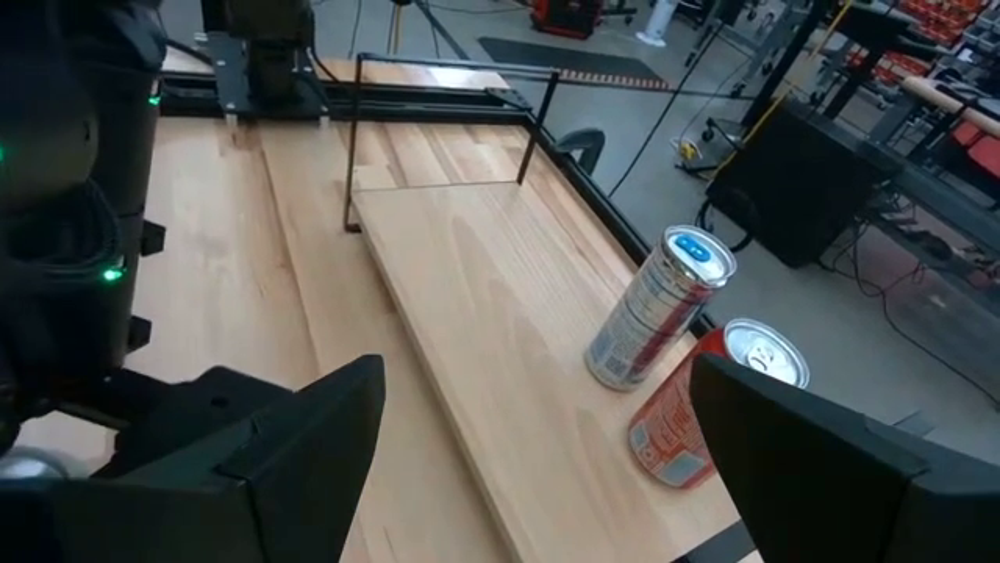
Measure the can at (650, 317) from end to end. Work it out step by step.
Physical size ≈ 14.2 cm
Endpoints: (601, 382), (712, 235)
Apparent size = √((712 − 601)² + (382 − 235)²) = 184 px
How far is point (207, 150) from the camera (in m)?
0.552
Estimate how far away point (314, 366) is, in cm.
40.1
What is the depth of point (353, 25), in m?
2.881
